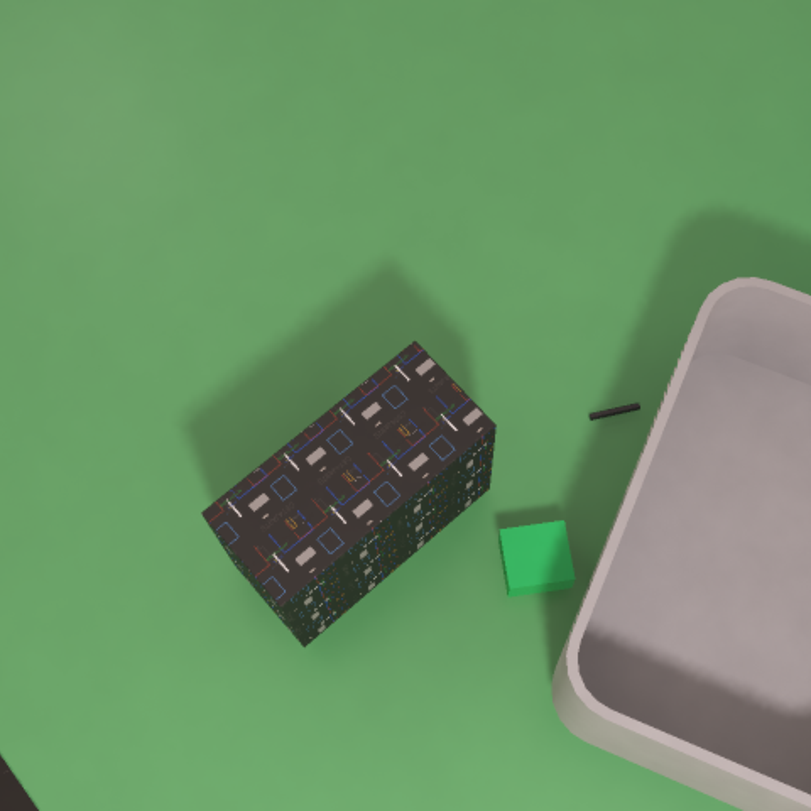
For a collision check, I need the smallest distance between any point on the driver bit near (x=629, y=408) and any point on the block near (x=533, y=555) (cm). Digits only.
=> 11.1
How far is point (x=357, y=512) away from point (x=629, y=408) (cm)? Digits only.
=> 33.1
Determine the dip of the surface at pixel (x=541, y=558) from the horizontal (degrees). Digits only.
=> 0
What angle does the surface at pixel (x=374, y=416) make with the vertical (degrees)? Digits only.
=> 90
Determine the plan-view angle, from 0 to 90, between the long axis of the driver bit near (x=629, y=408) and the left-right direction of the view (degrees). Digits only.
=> 13
